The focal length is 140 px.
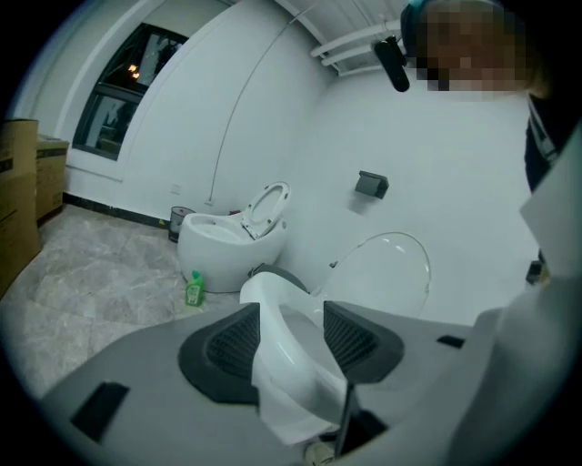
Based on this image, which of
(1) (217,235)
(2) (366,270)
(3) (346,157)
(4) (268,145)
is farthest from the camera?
(4) (268,145)

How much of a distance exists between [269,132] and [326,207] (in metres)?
1.047

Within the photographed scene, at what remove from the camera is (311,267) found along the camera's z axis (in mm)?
1013

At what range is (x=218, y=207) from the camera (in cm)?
134.1

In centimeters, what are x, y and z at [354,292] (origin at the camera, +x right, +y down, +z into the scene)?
(24.2, 23.4, 48.2)

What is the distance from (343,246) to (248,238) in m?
0.627

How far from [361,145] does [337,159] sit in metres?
0.224

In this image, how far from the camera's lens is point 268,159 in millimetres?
1413

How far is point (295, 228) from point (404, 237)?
0.870 meters

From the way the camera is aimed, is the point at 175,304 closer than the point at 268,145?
Yes

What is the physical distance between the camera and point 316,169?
117.2 centimetres

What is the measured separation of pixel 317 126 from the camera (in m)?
1.283

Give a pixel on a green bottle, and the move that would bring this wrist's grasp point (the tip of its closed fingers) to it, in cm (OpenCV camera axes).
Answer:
(194, 289), offset (-51.7, 24.6, 48.5)

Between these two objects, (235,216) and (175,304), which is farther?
(235,216)

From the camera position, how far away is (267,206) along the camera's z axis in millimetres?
949

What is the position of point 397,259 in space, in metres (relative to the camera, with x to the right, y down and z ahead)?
(0.389, 0.101, 0.427)

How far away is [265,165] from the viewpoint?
1.423m

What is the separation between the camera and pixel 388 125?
75.4cm
